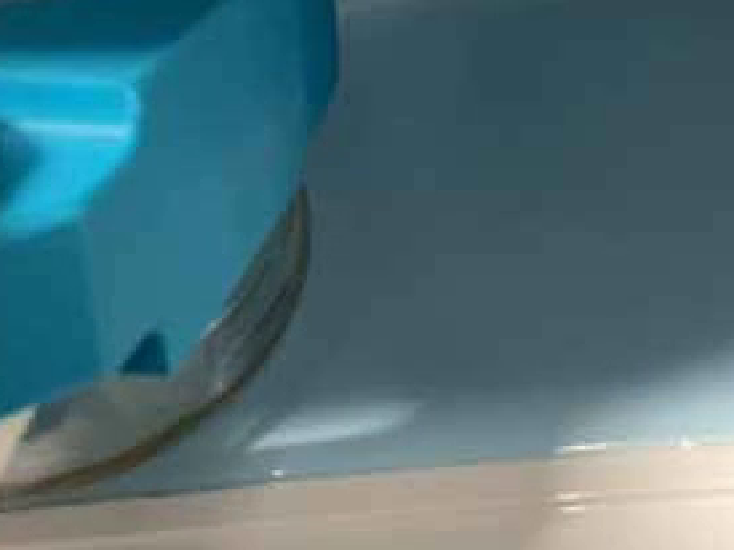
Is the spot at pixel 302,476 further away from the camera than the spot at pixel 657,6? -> No.
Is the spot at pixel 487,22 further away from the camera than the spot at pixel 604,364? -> Yes.
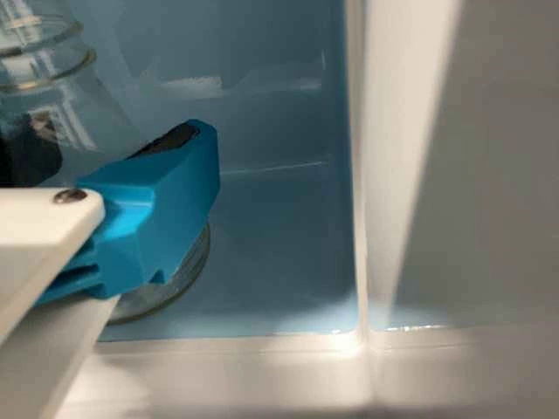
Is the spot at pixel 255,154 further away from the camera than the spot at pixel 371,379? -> Yes.
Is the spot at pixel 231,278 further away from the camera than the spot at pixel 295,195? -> No.
